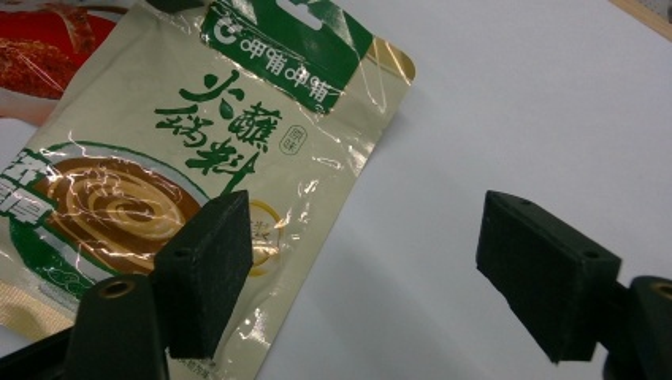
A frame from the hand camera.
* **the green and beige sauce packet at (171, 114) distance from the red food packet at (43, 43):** 6.4 centimetres
